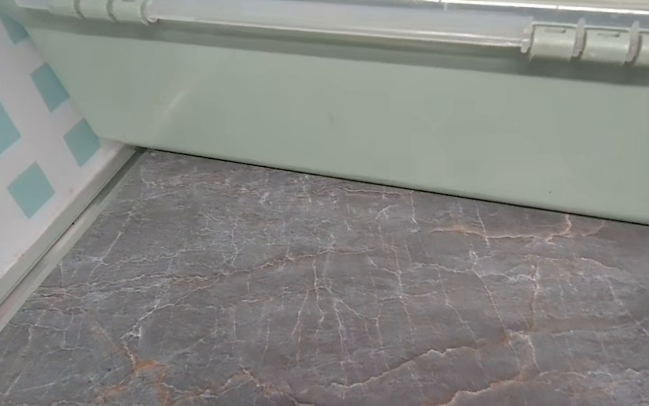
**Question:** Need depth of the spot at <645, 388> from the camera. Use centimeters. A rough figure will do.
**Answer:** 19

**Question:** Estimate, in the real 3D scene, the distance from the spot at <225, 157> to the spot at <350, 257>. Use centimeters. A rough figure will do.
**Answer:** 11

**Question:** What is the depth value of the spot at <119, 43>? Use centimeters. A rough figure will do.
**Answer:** 26

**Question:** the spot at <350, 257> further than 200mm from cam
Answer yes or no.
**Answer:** Yes.

